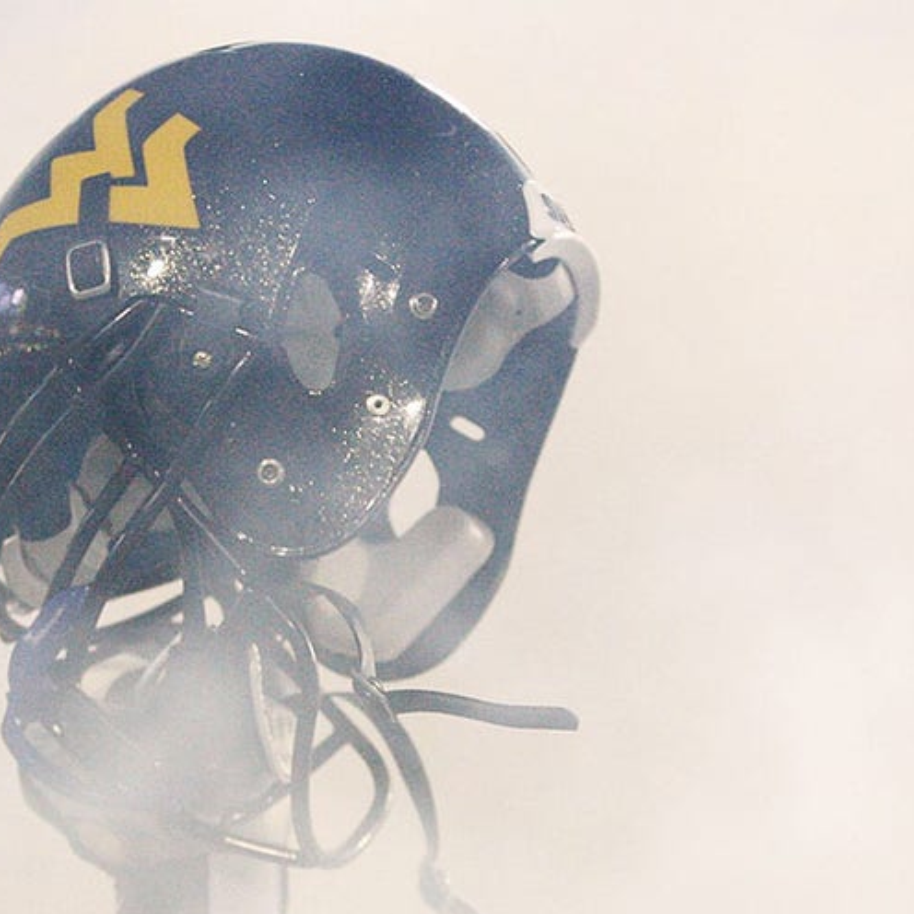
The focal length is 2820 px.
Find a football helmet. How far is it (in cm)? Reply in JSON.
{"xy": [251, 437], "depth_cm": 114.6}
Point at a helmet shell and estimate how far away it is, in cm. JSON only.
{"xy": [264, 271], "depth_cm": 115.0}
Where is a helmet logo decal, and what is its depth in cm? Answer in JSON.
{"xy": [118, 168], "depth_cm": 117.6}
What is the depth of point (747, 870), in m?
1.557
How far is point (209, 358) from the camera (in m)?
1.129
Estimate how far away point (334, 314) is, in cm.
116.9
